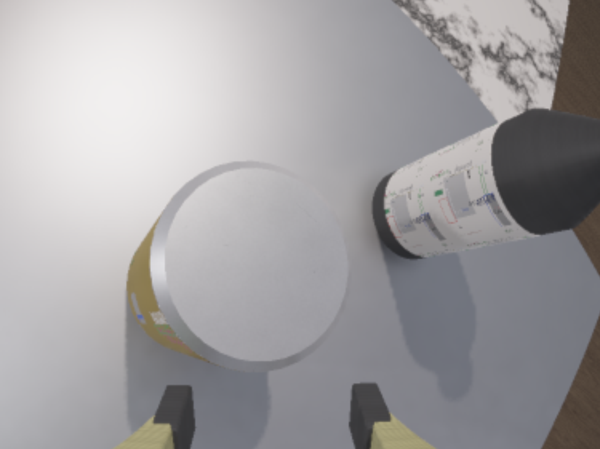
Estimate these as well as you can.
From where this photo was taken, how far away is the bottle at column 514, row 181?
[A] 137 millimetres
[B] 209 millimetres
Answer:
B
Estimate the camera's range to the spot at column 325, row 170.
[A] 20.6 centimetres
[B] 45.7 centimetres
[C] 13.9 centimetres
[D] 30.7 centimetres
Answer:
D
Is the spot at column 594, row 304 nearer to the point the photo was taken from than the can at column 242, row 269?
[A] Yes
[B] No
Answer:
B
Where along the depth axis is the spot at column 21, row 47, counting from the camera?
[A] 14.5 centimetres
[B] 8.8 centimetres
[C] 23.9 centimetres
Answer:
C
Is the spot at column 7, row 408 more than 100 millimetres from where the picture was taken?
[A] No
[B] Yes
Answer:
B
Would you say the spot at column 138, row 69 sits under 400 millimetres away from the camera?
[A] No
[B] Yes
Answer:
B
